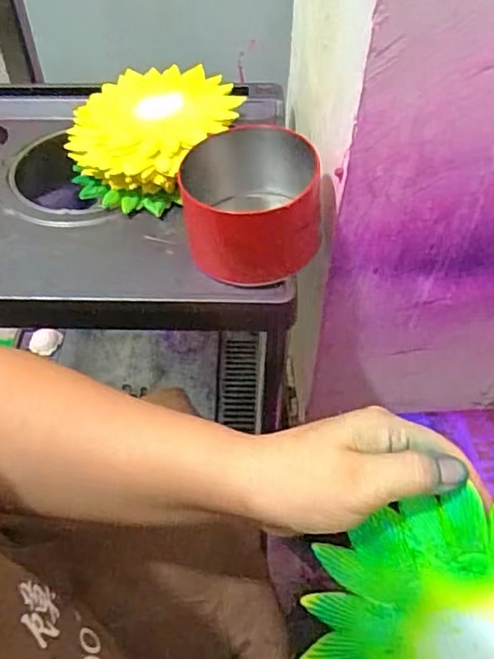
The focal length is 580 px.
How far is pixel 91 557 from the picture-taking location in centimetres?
44.6

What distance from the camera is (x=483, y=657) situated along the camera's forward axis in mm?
295

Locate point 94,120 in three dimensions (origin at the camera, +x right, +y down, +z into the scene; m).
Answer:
(-0.174, -0.238, 0.628)

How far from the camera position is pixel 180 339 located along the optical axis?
1133 mm

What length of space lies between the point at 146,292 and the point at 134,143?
174 millimetres

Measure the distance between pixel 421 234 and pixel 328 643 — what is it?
1.207ft

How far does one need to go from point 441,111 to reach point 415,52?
0.191 feet

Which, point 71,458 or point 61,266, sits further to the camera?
point 61,266

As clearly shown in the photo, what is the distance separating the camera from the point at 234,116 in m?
0.616

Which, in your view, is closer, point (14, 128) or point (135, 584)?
point (135, 584)

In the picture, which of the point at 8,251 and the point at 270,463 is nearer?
the point at 270,463

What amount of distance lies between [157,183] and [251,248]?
0.147 metres

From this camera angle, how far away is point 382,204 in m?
0.528

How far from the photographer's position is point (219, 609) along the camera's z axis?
482 mm

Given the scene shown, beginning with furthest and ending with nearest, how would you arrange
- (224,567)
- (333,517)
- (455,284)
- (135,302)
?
(455,284) > (135,302) > (224,567) > (333,517)

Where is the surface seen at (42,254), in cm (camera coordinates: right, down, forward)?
(-20.8, -7.7, 57.5)

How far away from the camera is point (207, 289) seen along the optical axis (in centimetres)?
53.5

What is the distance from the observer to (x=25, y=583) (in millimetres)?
305

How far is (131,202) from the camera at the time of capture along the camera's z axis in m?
0.614

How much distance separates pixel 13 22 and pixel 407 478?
3.008 feet

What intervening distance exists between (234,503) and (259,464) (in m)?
0.024

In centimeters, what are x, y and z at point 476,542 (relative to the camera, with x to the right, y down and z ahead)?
(10.9, 10.0, 29.4)

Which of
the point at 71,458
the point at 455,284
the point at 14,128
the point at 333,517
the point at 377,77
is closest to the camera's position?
the point at 333,517
